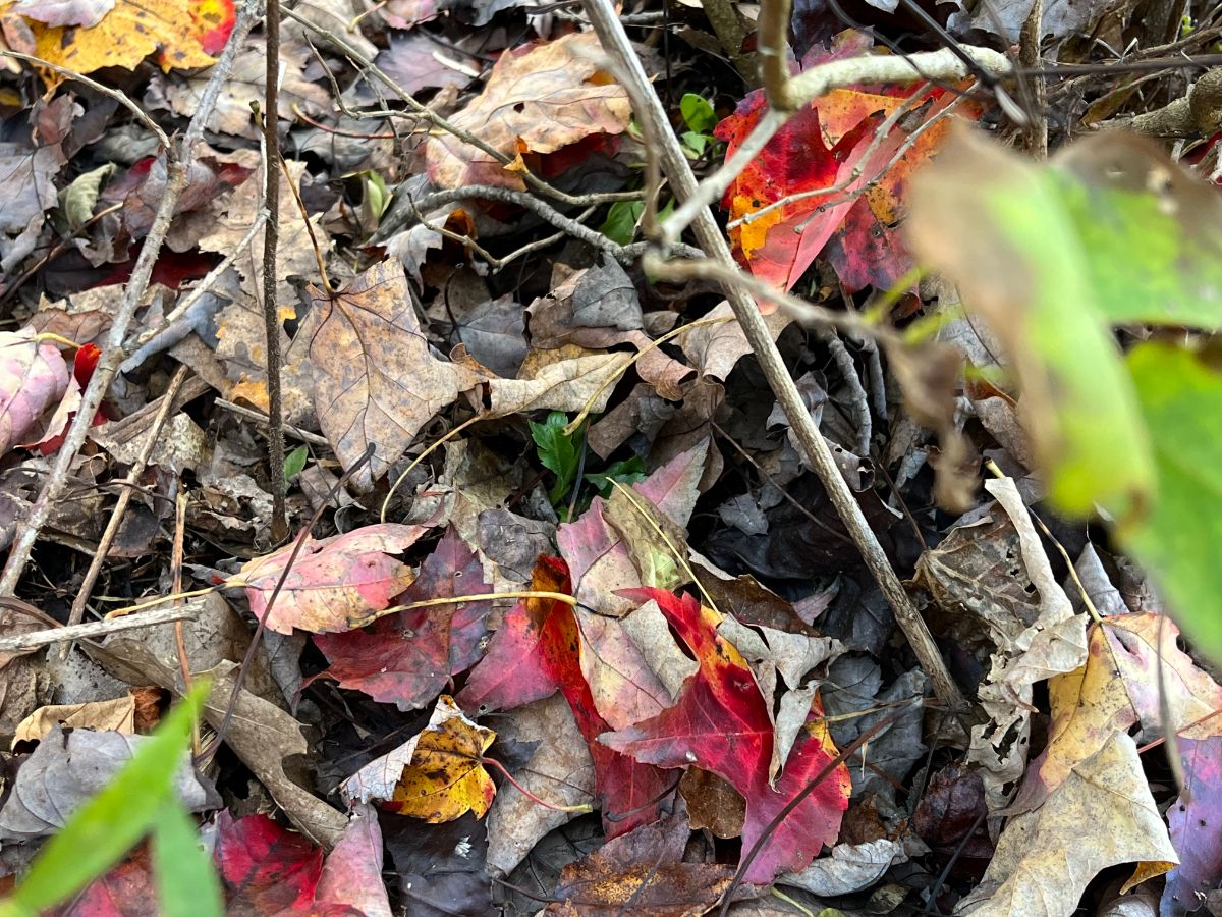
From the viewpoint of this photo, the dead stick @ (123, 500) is 486 mm away.
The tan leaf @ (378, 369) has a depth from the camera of 487 mm.
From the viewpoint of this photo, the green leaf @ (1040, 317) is 192 mm away.
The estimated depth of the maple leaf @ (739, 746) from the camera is 408 mm.
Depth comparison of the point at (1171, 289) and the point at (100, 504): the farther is the point at (100, 504).
